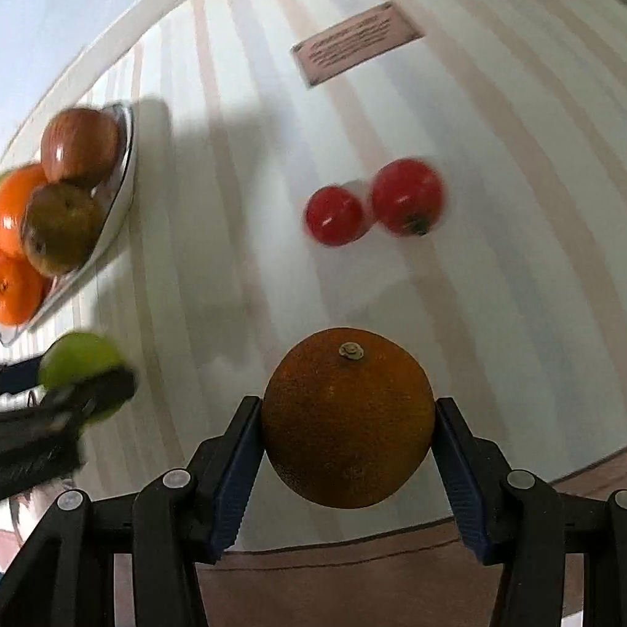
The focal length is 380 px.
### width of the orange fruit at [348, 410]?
Best guess: 48 mm.

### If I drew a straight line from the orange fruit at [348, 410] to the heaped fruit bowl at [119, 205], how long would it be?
Close to 206 mm.

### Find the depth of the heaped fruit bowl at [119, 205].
That's 205 mm.

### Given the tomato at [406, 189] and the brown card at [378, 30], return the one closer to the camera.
The tomato, I think.

